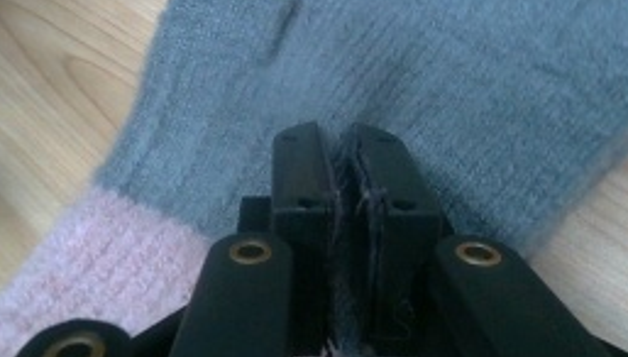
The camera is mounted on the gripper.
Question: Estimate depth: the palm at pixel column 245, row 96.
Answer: 0.116 m

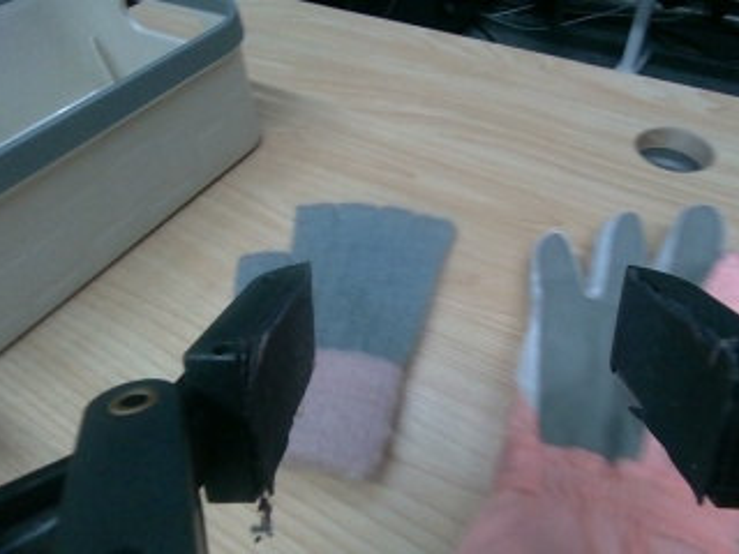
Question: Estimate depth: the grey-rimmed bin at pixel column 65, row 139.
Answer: 0.243 m

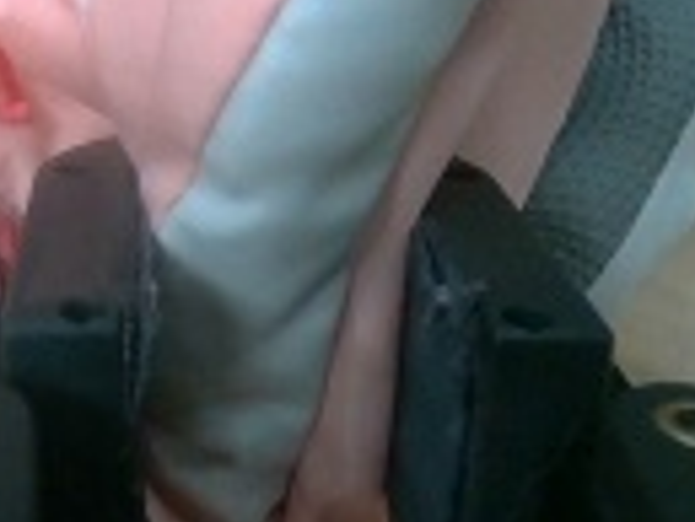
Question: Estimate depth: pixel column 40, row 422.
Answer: 0.072 m

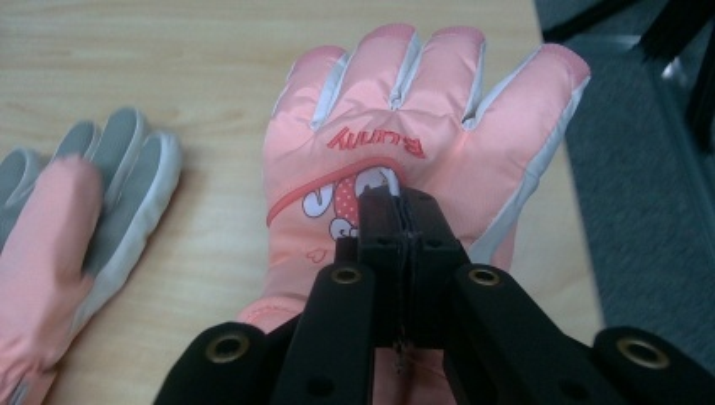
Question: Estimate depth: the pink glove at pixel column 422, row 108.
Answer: 0.138 m

